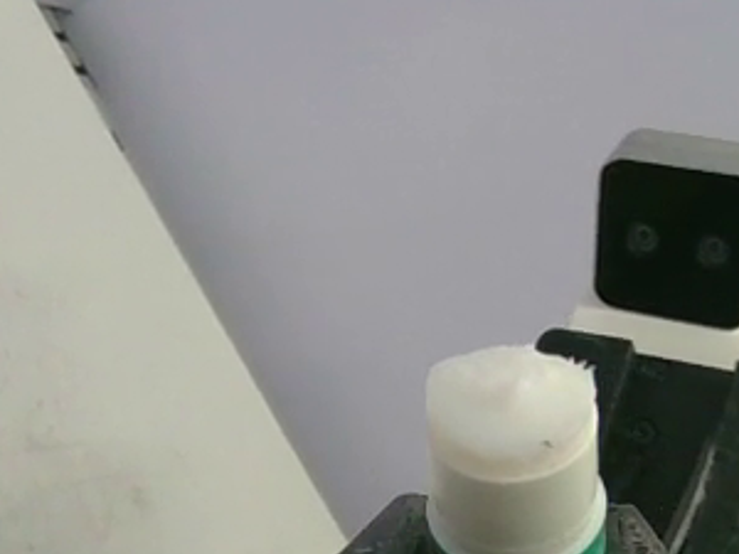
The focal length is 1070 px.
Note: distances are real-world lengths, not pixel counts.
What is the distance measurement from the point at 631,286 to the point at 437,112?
0.577 m

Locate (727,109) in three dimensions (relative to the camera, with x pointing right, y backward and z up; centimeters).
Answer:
(25.9, -75.8, 12.2)

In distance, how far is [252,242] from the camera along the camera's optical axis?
88.8 cm

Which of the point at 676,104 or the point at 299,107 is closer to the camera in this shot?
the point at 676,104

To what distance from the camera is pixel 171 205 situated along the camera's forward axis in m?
0.912

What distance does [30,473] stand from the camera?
0.604 metres

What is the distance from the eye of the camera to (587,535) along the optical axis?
0.121 metres

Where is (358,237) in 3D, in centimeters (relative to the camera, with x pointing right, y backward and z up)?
(-0.5, -85.6, 2.9)

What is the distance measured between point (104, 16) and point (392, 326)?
342 millimetres

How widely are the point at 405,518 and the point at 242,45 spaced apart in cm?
78.5

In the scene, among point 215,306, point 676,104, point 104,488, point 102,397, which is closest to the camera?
point 104,488

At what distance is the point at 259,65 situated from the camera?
2.882 feet

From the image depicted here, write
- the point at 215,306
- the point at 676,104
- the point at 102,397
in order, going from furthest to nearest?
the point at 215,306, the point at 676,104, the point at 102,397

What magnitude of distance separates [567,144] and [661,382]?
57.5 cm

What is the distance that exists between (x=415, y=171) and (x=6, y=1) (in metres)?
0.312

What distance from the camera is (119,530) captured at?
24.76 inches

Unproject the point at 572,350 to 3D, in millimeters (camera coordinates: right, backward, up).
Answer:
(47, -241, -17)

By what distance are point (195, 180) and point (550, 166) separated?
0.289 meters

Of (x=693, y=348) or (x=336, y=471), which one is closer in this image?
(x=693, y=348)

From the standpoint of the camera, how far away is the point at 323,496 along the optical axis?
0.873 meters

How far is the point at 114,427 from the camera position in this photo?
0.678 metres

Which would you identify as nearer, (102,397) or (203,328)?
(102,397)

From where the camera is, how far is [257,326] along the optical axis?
888mm
